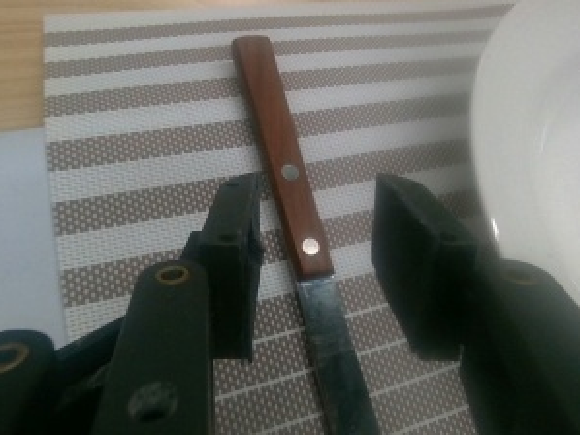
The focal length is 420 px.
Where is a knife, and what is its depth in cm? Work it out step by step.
Pixel: (297, 226)
Edges: (286, 241), (323, 231)
Size in pixels = sqrt((323 - 286)^2 + (241 - 231)^2) = 38 px
Physical size ≈ 1.3 cm
Distance from the camera = focal length * physical size / size in pixels = 420 * 1.3 / 38 = 14.4 cm
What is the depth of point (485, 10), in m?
0.23
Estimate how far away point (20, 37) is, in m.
0.18
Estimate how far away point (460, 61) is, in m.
0.20
